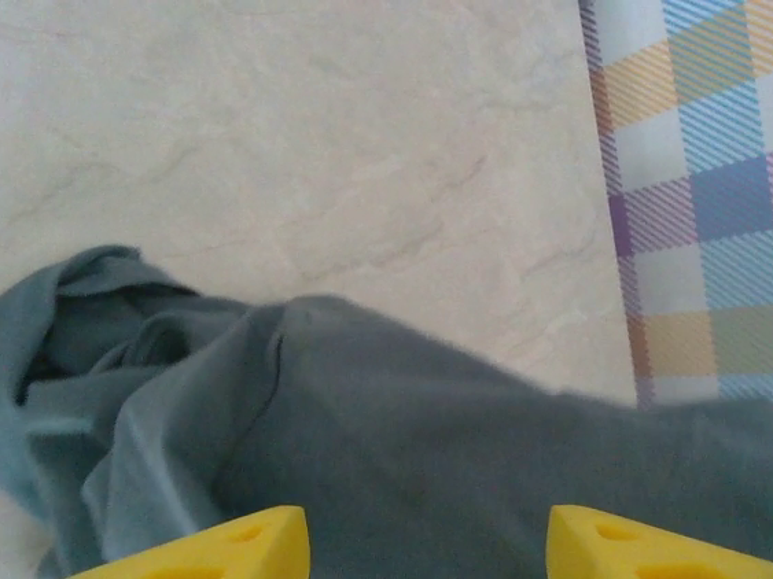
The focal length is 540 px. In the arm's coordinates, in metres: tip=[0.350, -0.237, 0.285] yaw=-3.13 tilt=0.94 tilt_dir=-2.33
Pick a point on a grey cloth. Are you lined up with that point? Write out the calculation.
Grey cloth: pixel (103, 415)
Spot straight below the gripper: (80, 459)
Gap right in the picture: about -0.008 m (measured parallel to the ground, though from here the point appears right of the landing spot)
Gap up in the picture: about 0.022 m
Picture right, in the arm's axes = (cos(yaw), sin(yaw)) = (cos(-3.13), sin(-3.13)) = (-1.000, -0.012)
Picture up, in the arm's axes = (-sin(yaw), cos(yaw)) = (0.012, -1.000)
Move = gap right * picture right + gap up * picture up = -0.008 * (-1.000, -0.012) + 0.022 * (0.012, -1.000) = (0.008, -0.022) m
Target = tip + move = (0.350, -0.237) + (0.008, -0.022) = (0.358, -0.259) m
Distance to move = sqrt(0.008^2 + (-0.022)^2) = 0.023 m
Lined up (within 0.02 m)? 0.023 >= 0.02, so no
